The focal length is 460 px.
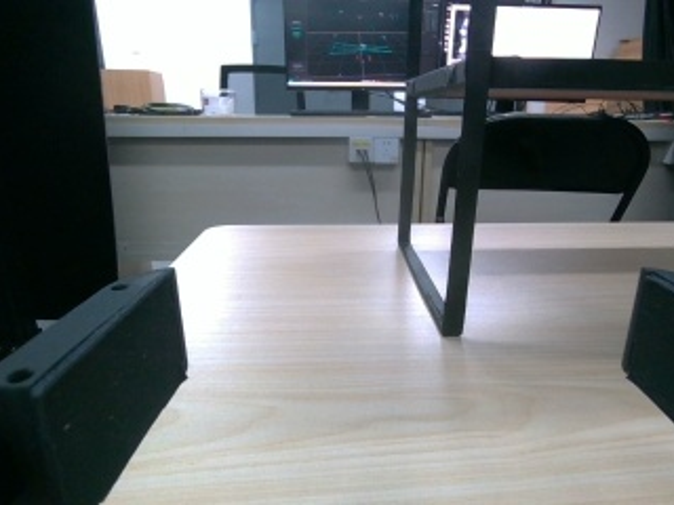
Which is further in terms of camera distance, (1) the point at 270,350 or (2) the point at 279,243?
(2) the point at 279,243

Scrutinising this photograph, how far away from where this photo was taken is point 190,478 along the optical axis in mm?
167

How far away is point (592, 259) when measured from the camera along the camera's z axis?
1.299 feet

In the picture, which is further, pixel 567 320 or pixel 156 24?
pixel 156 24

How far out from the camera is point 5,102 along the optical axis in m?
1.156

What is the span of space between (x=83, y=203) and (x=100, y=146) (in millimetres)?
159

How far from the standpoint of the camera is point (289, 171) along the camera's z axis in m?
1.515

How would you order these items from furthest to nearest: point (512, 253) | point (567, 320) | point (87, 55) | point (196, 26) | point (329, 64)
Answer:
point (196, 26)
point (329, 64)
point (87, 55)
point (512, 253)
point (567, 320)

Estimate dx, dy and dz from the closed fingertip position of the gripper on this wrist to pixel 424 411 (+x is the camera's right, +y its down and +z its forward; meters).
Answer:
(0.024, 0.063, 0.088)

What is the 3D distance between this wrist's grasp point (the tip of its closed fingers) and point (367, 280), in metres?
0.249

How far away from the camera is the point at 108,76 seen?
11.650 ft

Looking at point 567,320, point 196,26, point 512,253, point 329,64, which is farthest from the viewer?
point 196,26

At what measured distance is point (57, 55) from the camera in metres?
1.166

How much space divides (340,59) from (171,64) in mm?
2364

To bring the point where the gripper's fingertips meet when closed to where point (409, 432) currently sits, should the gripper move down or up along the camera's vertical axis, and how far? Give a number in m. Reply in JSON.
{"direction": "down", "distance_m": 0.067}

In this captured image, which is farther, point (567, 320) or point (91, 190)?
point (91, 190)

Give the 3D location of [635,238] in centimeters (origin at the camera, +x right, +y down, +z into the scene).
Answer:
(31.3, -1.4, 46.4)

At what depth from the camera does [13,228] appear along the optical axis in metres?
1.223

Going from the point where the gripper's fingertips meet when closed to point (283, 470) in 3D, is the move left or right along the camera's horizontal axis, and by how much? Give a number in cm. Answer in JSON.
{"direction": "left", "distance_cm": 3.5}

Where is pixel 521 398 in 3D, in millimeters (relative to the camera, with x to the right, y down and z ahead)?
(85, 68, 207)

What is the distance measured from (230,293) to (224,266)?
67 mm

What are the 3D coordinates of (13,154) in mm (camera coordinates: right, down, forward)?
(-816, -248, 1188)

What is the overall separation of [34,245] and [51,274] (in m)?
0.088

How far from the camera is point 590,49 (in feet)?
5.675

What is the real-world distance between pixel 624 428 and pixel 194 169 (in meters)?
1.463

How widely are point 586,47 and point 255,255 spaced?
184.9 centimetres

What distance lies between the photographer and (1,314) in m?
1.199
